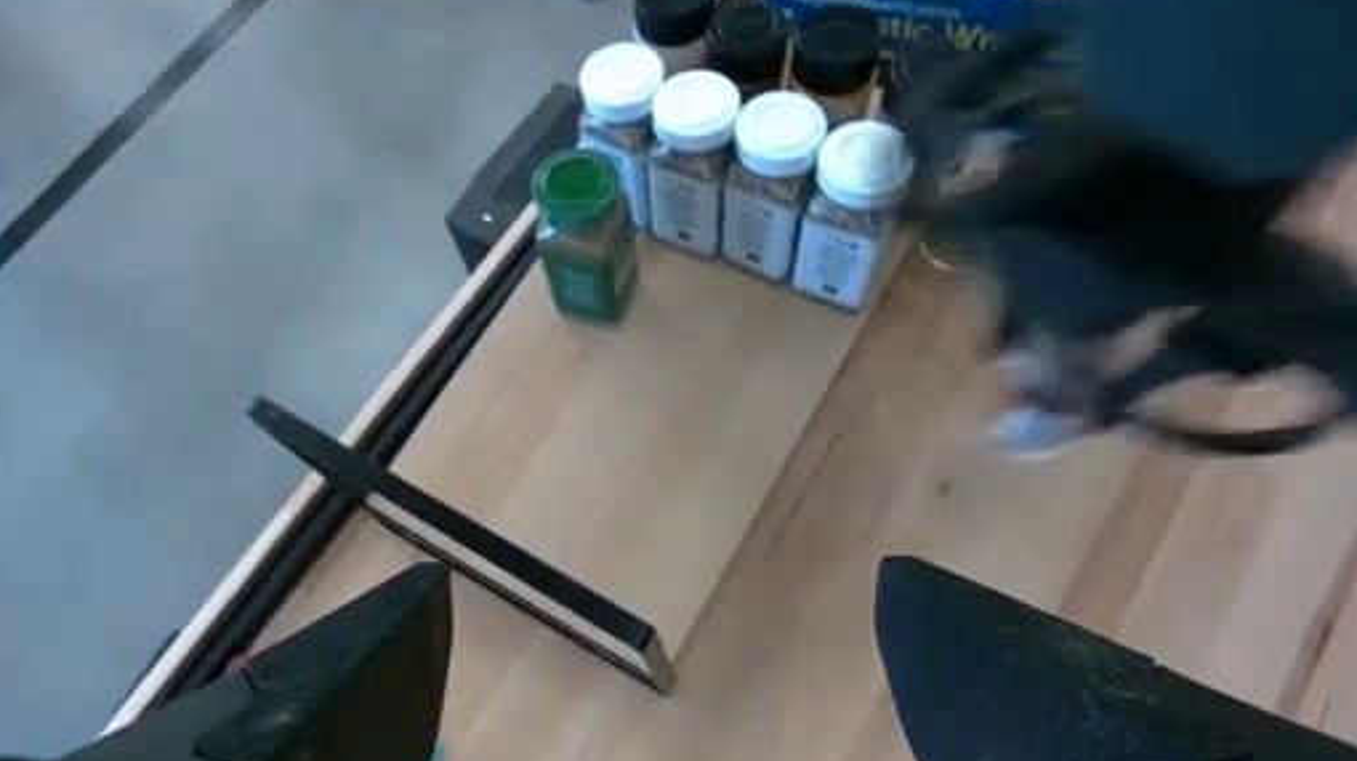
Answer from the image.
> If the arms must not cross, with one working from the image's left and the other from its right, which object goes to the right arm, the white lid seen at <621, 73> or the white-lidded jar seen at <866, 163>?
the white-lidded jar
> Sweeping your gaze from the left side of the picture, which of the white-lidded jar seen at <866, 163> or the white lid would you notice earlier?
the white lid
